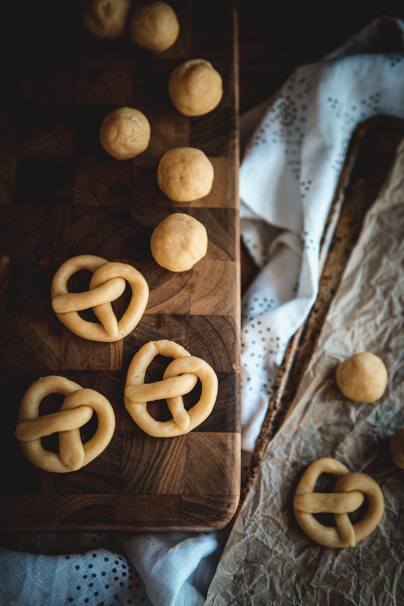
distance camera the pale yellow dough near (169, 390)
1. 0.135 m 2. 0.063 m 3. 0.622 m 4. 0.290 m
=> 4. 0.290 m
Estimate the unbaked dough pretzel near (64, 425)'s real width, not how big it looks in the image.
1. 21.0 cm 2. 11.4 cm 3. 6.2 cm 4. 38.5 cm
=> 3. 6.2 cm
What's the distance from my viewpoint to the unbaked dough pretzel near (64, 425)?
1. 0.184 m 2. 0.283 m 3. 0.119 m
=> 2. 0.283 m
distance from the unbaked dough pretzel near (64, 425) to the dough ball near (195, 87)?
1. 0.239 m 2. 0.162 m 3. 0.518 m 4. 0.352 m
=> 1. 0.239 m
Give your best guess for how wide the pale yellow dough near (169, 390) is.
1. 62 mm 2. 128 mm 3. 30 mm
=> 1. 62 mm
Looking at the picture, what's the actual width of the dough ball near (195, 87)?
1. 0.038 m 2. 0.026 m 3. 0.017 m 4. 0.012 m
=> 1. 0.038 m
